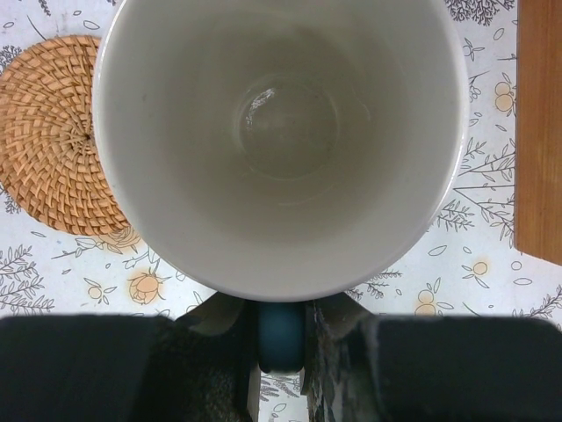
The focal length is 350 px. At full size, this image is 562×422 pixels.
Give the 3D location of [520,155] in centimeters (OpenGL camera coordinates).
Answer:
(13.5, 3.4, -19.5)

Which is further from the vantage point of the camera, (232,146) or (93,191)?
(93,191)

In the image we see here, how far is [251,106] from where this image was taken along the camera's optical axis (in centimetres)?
15.0

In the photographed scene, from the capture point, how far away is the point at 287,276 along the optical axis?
82 millimetres

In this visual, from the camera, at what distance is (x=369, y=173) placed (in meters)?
0.103

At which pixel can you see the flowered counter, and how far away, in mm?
[492, 255], 206 mm

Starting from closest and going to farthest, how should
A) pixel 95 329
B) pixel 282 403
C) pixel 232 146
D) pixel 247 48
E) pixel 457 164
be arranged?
pixel 95 329 → pixel 457 164 → pixel 247 48 → pixel 232 146 → pixel 282 403

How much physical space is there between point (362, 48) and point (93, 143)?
15.5cm

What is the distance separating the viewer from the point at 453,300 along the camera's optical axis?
20.9 centimetres

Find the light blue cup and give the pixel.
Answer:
(281, 132)

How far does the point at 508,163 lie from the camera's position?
199mm

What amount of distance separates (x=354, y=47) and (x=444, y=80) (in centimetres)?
3.5

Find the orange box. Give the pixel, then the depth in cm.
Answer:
[540,132], 17.9 cm

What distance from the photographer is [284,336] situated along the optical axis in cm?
9.2

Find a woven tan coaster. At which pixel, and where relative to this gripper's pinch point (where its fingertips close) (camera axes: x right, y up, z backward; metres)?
(53, 132), offset (-0.125, 0.064, -0.036)

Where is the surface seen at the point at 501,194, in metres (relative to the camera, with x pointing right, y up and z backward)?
(0.129, 0.012, -0.201)

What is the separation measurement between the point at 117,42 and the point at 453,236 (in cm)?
19.6

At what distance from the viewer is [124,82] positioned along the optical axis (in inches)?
2.98

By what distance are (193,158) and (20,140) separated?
14.4cm

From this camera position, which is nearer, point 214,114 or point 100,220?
point 214,114

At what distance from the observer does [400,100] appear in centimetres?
9.0
